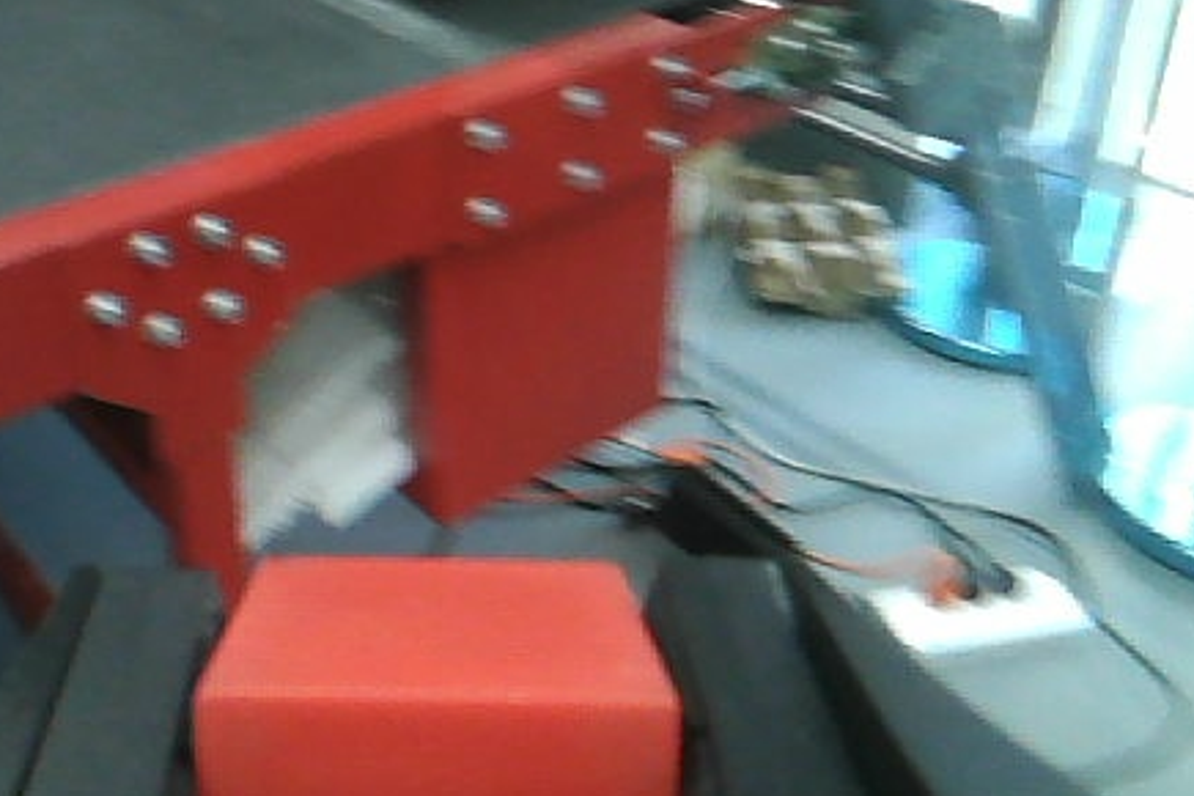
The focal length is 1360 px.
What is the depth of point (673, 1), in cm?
97.8
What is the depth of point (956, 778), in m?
0.082
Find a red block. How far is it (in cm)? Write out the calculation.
Pixel: (435, 742)
Opposite edges: (199, 774), (676, 774)
Size in pixels = 676 - 199 = 477 px
True size ≈ 3.3 cm
Distance = focal length * true size / size in pixels = 1360 * 3.3 / 477 = 9.4 cm
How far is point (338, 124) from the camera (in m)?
0.827
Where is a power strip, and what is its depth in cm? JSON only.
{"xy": [1038, 610], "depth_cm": 156.3}
